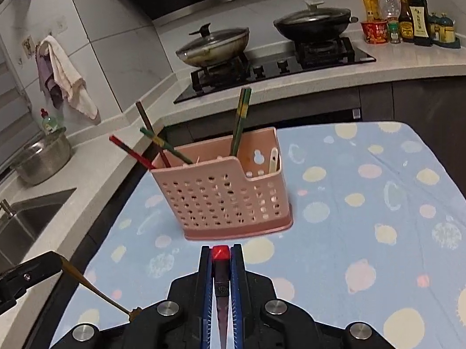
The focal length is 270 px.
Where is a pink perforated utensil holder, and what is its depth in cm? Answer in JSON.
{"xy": [224, 196], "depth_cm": 38.8}
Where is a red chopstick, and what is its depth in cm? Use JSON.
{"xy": [116, 141], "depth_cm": 34.8}
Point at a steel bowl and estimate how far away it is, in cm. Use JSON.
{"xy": [45, 157], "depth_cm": 81.0}
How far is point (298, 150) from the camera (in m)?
0.572
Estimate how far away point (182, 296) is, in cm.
8.7
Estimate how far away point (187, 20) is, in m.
1.207
